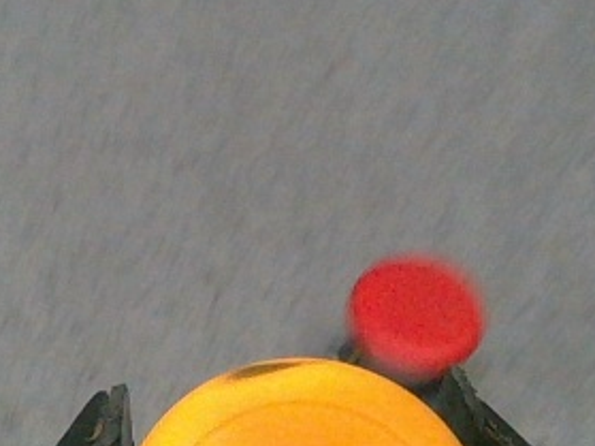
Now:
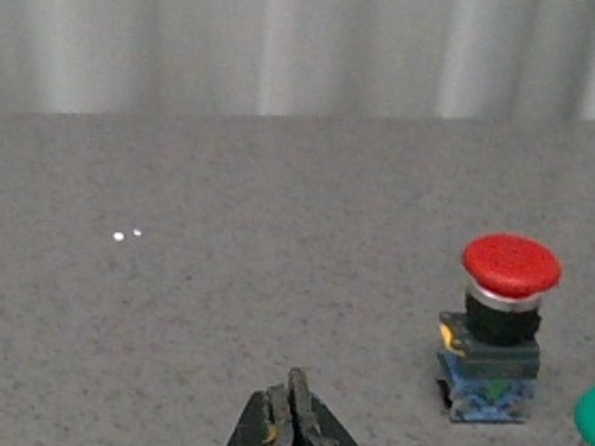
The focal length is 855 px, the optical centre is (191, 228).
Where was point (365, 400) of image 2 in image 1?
hidden
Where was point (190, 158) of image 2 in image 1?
[46, 23]
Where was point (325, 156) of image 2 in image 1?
[219, 5]
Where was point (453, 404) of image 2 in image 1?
out of view
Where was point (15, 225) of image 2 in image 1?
out of view
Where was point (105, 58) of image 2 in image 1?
out of view
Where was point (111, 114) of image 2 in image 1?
out of view
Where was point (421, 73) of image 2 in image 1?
out of view
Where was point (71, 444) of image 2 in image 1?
out of view
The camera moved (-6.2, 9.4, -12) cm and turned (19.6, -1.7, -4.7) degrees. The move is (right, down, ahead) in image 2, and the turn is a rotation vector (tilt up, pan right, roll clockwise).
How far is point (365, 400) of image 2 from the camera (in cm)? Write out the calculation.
Match in image 1: hidden, so can't triangulate
Estimated depth ~ 38.0 cm
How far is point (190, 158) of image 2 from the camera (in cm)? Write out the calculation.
Match in image 1: (46, 23)
Lens distortion: small
Corrected for the turn = (46, 23) rotated by (-19.6, 1.7, 4.7) degrees = (80, 310)
Parallax in y = 310 - 158 = 152 px
Pixels from centre = 310 - 228 = 82 px
Depth = (focal length * move down - pixels from centre * move ahead) / parallax = (855 * 9.4 - 82 * (-12)) / 152 = (8037 - (-984)) / 152 = 9021 / 152 = 59.3 cm
